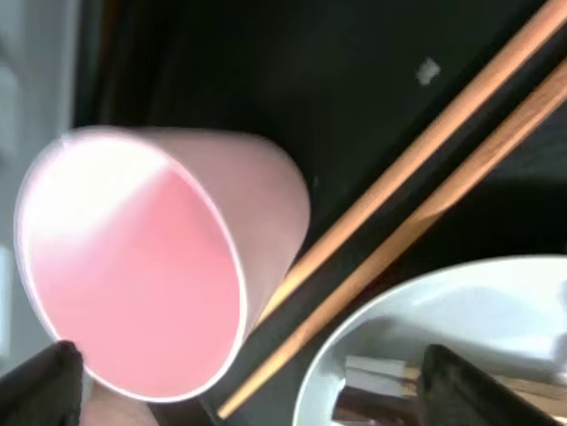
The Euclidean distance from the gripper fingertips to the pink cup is 7.7 cm.
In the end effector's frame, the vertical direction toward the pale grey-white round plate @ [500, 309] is down.
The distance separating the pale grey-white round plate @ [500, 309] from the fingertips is 11.3 cm.
